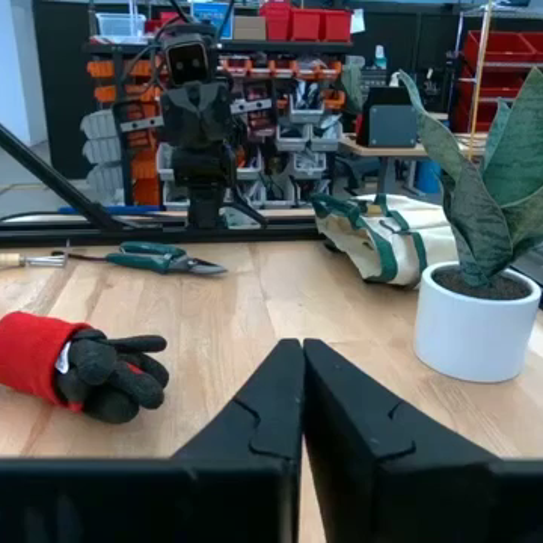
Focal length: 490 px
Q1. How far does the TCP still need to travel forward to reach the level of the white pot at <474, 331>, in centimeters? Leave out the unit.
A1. 25.7

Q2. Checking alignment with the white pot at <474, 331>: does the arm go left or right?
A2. right

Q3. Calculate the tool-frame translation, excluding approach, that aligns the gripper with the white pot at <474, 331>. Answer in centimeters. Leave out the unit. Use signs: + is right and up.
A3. (17.2, -12.5)

